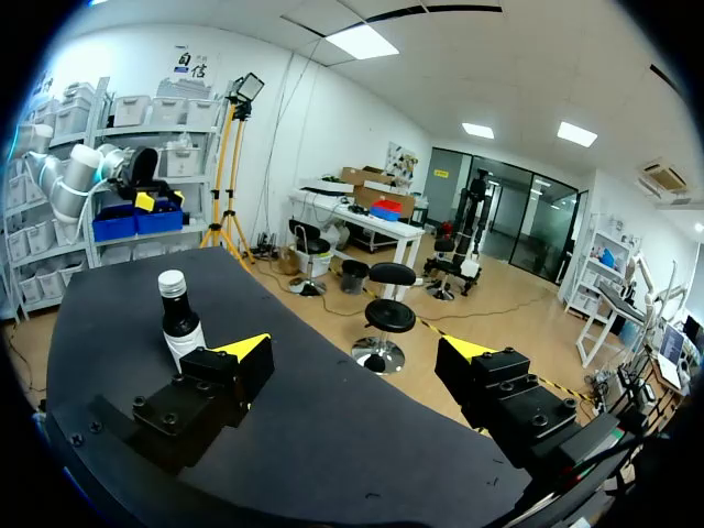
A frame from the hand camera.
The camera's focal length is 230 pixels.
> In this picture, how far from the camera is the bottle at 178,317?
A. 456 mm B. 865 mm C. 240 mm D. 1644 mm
C. 240 mm
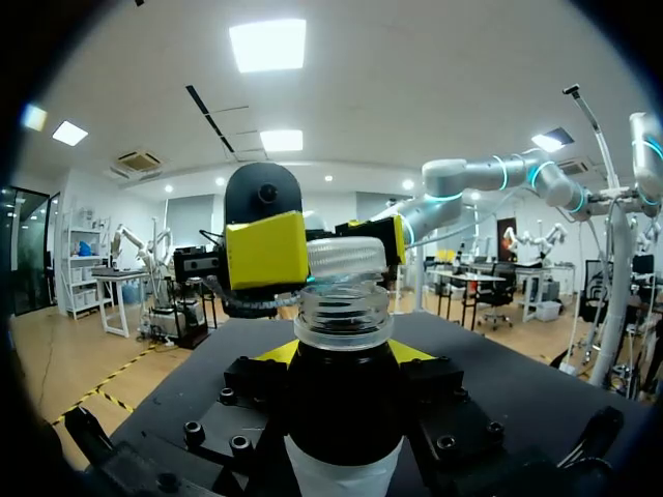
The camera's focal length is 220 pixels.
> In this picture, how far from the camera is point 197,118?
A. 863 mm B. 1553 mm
B. 1553 mm
